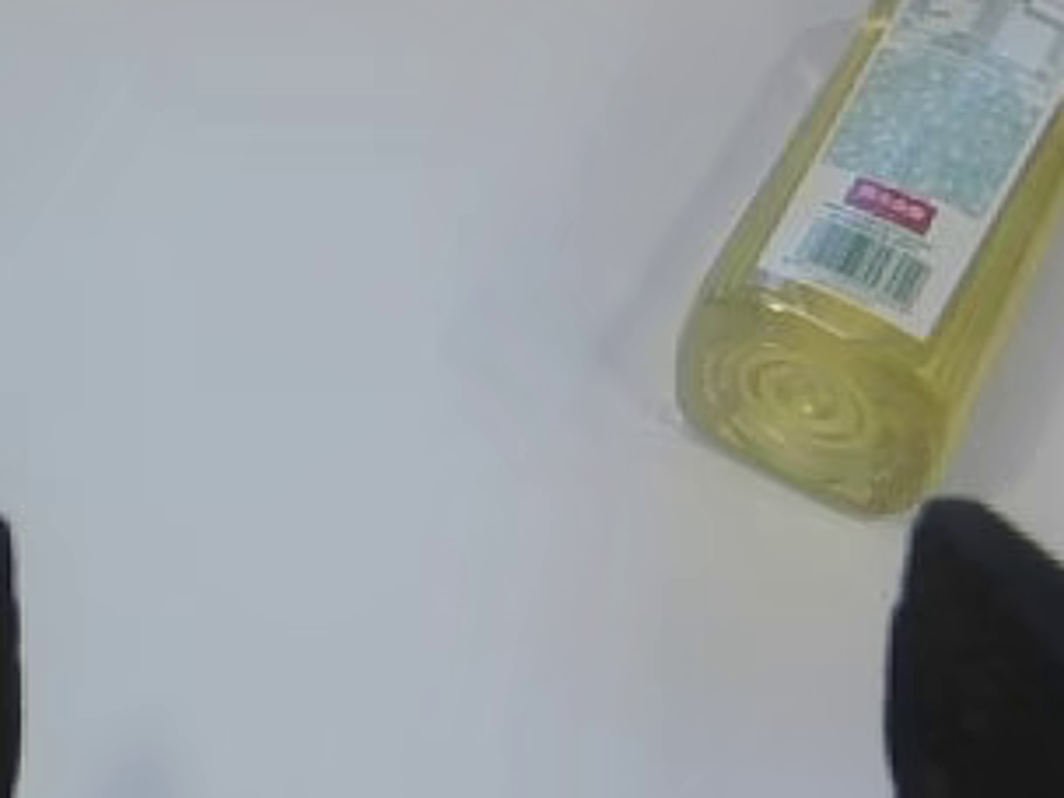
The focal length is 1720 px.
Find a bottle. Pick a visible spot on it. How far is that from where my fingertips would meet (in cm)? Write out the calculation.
Where the fingertips would meet: pixel (460, 676), depth ~ 12.0 cm
Bottle: pixel (859, 295), depth ~ 35.5 cm
Ahead = object depth - fingertip depth = 35.5 - 12.0 = 23.5 cm
Right of the fingertips ~ 8.7 cm
Down from the fingertips ~ -0.9 cm
Total distance = sqrt(ahead**2 + right**2 + down**2) = sqrt(23.5**2 + 8.7**2 + (-0.9)**2) = 25.1 cm
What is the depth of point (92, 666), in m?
0.369
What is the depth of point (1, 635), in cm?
11.4
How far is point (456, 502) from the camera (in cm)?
39.4
